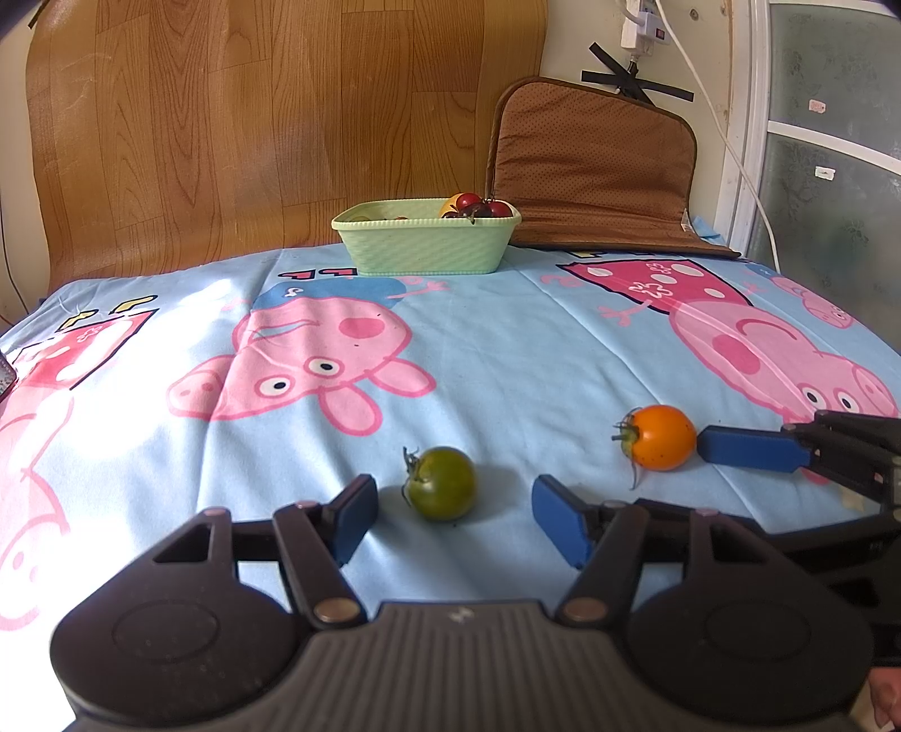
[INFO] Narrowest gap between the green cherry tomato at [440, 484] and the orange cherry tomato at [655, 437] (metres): 0.066
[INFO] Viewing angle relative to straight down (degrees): 57
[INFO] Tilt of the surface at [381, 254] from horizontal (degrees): 75
